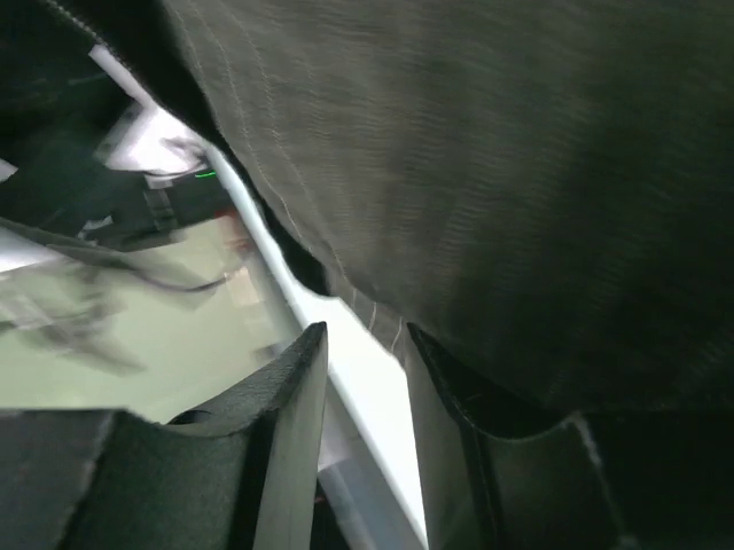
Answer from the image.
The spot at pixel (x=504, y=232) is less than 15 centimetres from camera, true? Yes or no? Yes.
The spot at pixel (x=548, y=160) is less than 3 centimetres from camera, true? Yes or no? No.
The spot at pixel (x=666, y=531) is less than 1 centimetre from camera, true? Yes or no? No.
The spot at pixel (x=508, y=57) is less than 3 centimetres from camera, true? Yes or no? No.
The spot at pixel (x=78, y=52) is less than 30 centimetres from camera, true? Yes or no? Yes.
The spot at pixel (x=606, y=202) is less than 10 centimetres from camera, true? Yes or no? Yes.
